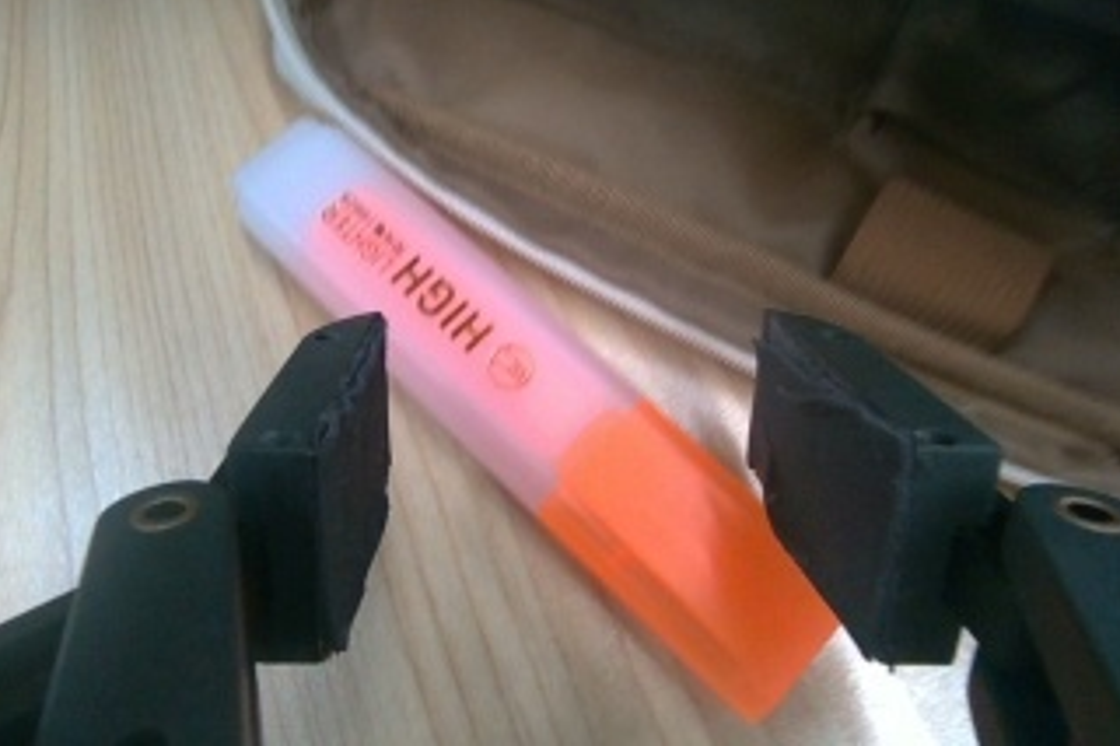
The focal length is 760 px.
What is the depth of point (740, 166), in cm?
13.7
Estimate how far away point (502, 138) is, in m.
0.143
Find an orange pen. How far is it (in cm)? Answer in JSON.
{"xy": [635, 495], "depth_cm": 10.6}
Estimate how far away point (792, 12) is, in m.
0.144
